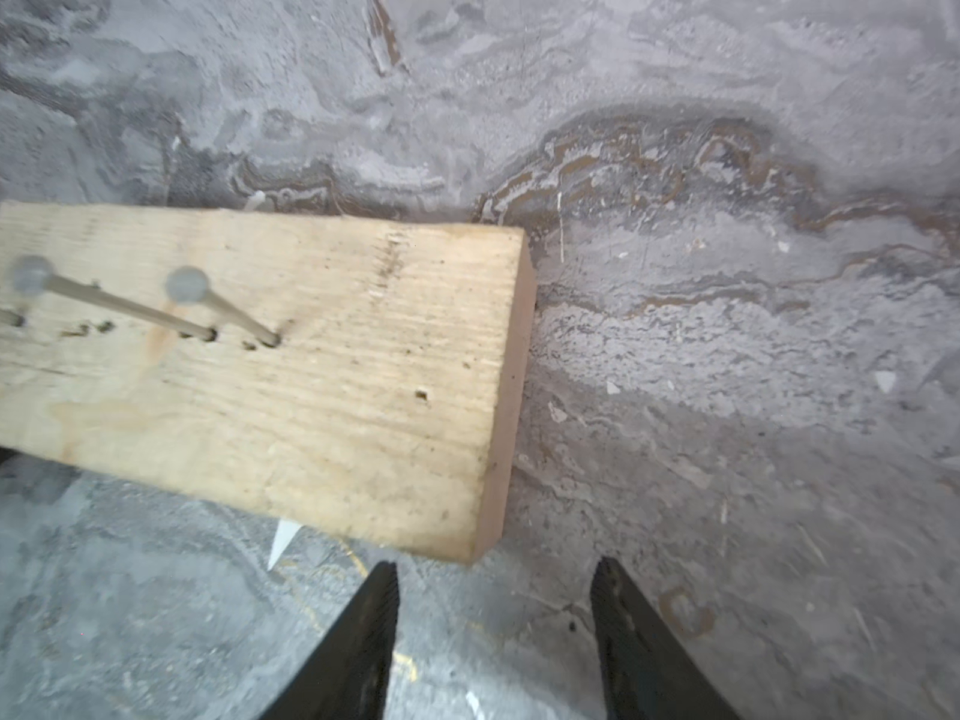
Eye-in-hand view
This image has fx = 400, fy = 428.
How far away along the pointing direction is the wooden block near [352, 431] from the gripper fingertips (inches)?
0.8 in
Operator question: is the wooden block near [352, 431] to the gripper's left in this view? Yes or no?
yes
